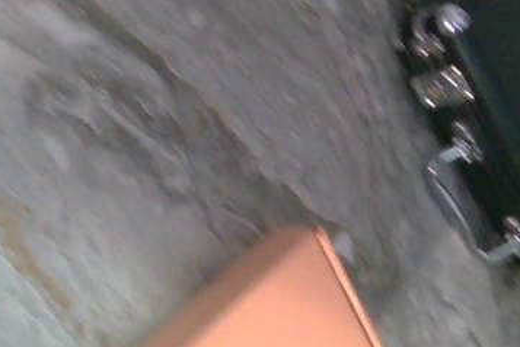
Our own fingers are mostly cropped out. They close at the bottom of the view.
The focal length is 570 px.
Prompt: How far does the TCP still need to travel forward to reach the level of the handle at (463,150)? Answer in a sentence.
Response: The handle at (463,150) is 310 mm ahead.

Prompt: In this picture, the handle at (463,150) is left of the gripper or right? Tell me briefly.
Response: Right, that's it.

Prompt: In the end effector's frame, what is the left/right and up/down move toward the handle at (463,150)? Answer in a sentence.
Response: You'd move 157 mm right and 137 mm down.

